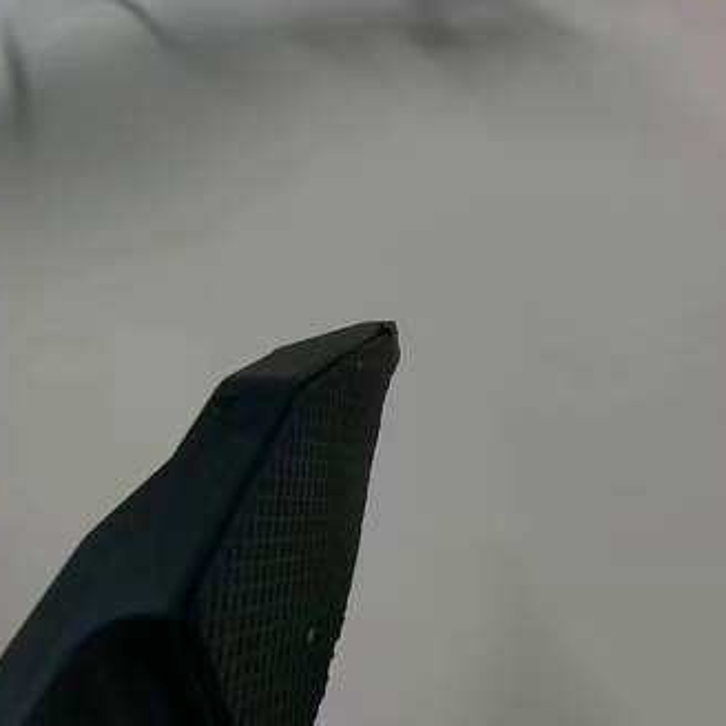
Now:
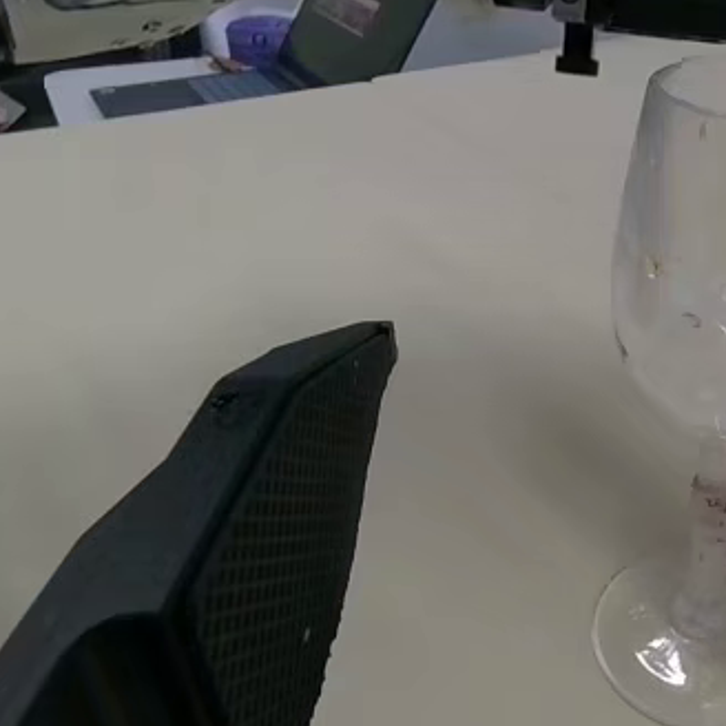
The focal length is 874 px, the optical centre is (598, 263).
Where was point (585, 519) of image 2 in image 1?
out of view
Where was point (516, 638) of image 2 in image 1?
[687, 217]
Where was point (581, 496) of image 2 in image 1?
out of view
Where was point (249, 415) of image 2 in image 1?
on the gripper
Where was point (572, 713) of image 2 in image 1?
out of view
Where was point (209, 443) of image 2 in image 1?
on the gripper
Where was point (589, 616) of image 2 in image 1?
out of view
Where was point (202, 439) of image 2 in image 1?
on the gripper
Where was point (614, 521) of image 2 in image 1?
out of view
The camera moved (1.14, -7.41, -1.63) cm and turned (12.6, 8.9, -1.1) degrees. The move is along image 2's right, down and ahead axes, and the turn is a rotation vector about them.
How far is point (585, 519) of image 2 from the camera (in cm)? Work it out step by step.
Same point in image 1: out of view, so can't triangulate
Estimated depth ≈ 31.8 cm
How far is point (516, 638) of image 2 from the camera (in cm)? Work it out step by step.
Same point in image 1: (687, 217)
Lens distortion: small
Without the rotation = (687, 217) rotated by (-12.6, -8.9, 1.1) degrees = (550, 411)
Disparity in y = 411 − 638 = -227 px
Pixels from centre = 411 − 263 = 148 px
Depth = (focal length × move down − pixels from centre × move ahead) / disparity = (874 × (-7.41) − 148 × (-1.63)) / (-227) = (-6476.34 − (-241.24)) / (-227) = -6235.1 / (-227) = 27.5 cm
